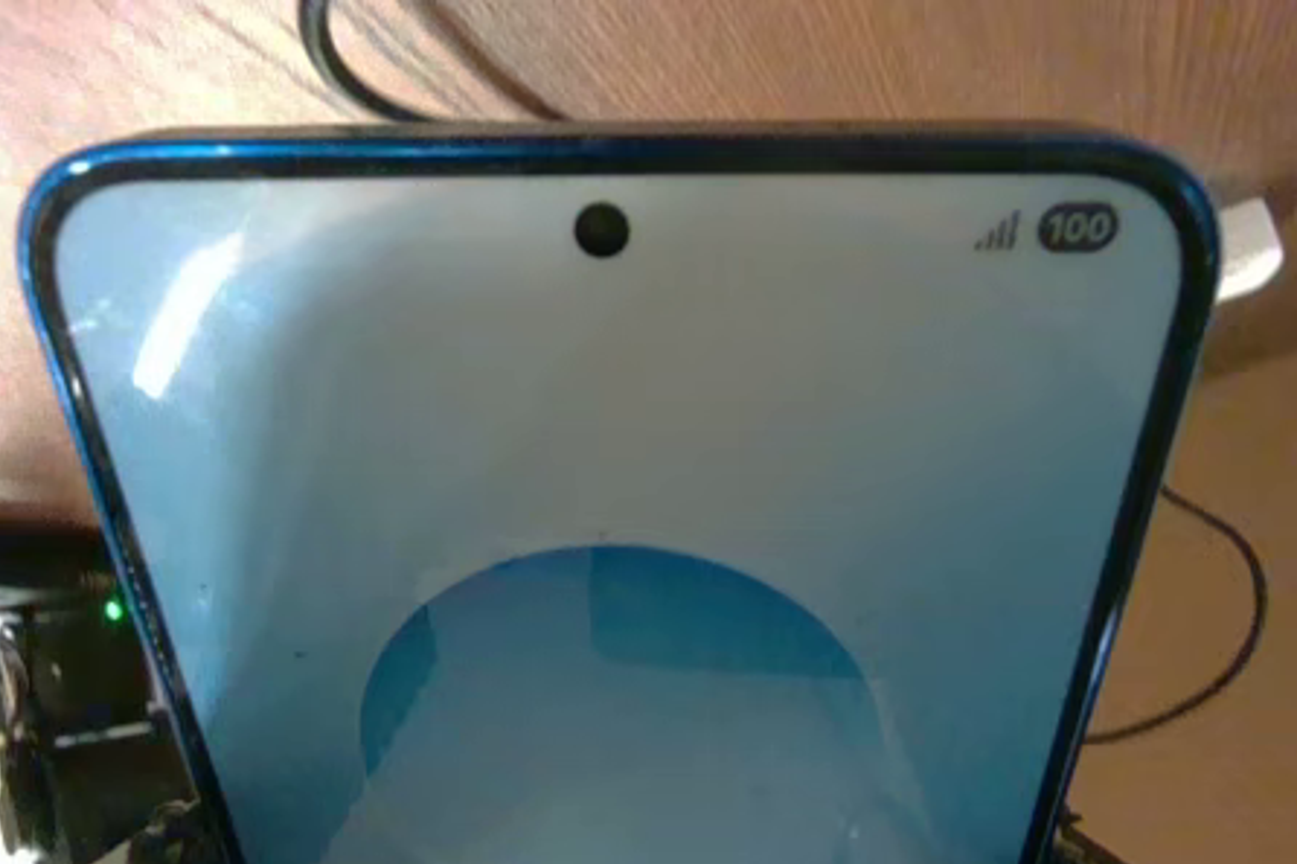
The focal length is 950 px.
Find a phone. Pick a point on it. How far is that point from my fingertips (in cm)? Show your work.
Where the fingertips would meet: at (637, 860), depth ~ 9.5 cm
Phone: at (623, 437), depth ~ 6.4 cm
Forward = object depth - fingertip depth = 6.4 - 9.5 = -3.1 cm
Right of the fingertips ~ -0.1 cm
Down from the fingertips ~ -4.0 cm
Straight-line distance = sqrt(forward**2 + right**2 + down**2) = sqrt((-3.1)**2 + (-0.1)**2 + (-4.0)**2) = 5.1 cm
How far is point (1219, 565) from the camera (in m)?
0.74
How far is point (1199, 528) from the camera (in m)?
0.75
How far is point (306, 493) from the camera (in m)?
0.07
